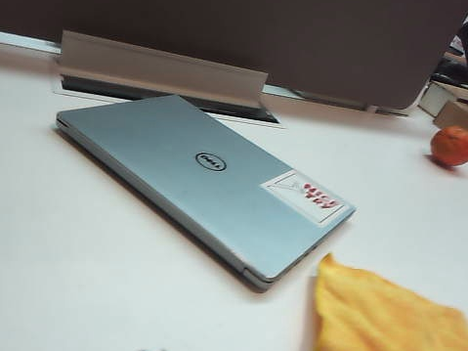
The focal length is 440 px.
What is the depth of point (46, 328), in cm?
31.7
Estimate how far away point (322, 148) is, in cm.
77.1
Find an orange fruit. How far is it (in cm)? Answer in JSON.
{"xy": [453, 147], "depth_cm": 84.5}
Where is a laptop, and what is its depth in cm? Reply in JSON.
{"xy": [197, 176], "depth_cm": 51.5}
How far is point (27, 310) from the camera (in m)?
0.323
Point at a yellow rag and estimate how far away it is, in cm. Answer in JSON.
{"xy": [398, 338], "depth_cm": 39.2}
